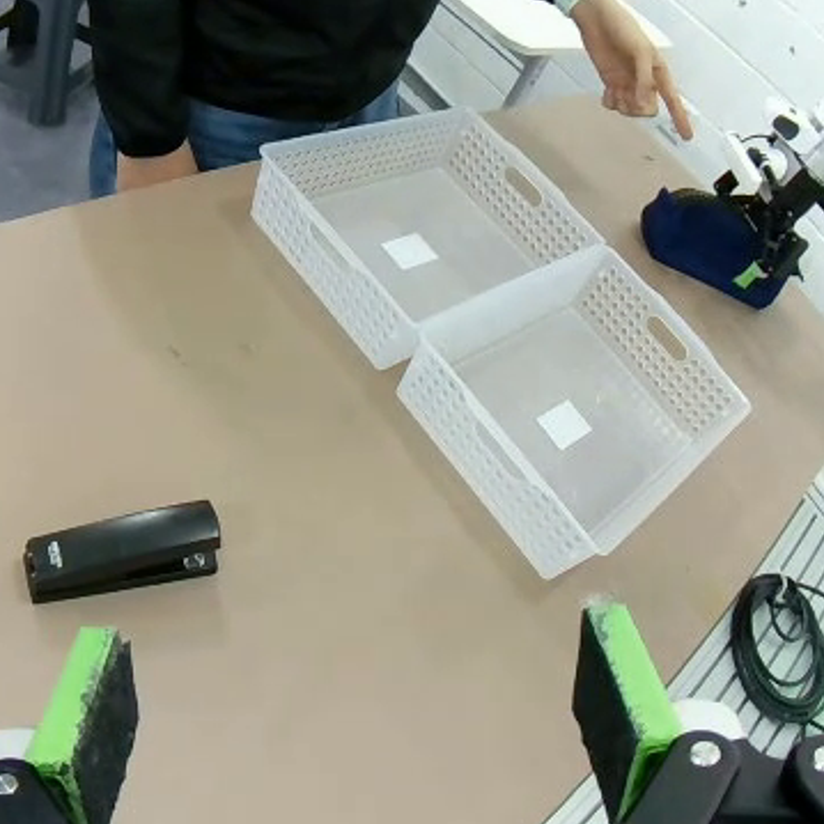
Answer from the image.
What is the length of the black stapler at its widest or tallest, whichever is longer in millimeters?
117
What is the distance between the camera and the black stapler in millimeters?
466
